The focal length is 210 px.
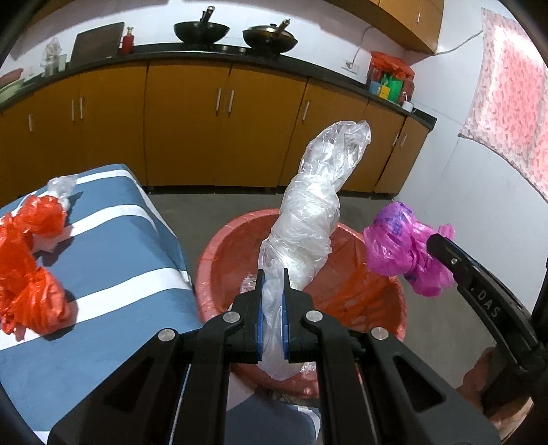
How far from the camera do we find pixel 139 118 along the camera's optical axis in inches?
29.40

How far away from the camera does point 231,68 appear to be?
740 mm

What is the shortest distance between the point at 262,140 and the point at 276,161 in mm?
157

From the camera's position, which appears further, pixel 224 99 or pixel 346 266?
pixel 224 99

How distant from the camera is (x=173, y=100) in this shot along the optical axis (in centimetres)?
75.3

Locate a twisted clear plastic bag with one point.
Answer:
(315,202)

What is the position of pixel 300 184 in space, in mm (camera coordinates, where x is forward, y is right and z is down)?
(142, 18, -26)

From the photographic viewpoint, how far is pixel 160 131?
83.1 centimetres

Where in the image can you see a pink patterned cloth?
(506, 102)

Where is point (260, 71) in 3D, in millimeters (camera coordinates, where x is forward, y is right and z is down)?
(779, -63, -686)

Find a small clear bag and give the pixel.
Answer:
(61, 187)

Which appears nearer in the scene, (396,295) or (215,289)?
(215,289)

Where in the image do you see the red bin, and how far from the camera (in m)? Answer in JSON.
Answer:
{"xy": [219, 246], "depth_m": 0.252}

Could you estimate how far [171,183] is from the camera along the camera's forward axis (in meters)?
1.039

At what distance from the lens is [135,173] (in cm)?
91.8

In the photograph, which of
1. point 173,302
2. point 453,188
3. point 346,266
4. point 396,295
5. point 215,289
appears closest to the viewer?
point 173,302

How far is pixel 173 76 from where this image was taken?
0.677 meters

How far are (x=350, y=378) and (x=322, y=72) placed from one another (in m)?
1.771

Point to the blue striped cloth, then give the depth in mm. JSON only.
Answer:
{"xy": [113, 246], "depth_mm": 202}

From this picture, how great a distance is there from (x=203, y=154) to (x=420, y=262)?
1038 millimetres

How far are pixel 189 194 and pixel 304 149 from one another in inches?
27.59

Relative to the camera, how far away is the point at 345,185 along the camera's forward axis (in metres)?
1.417
